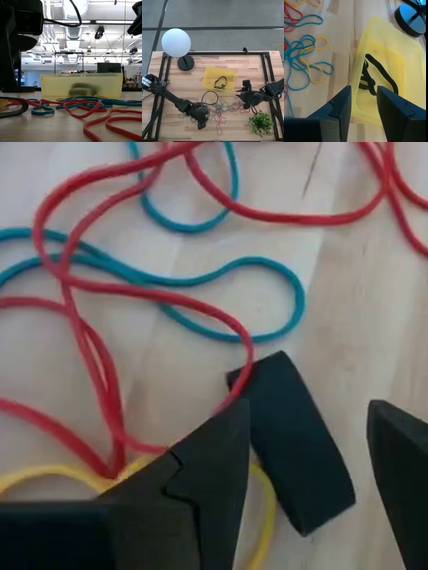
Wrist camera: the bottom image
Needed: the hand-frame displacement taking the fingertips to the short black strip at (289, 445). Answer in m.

0.005 m to the left / 0.013 m down / 0.006 m forward

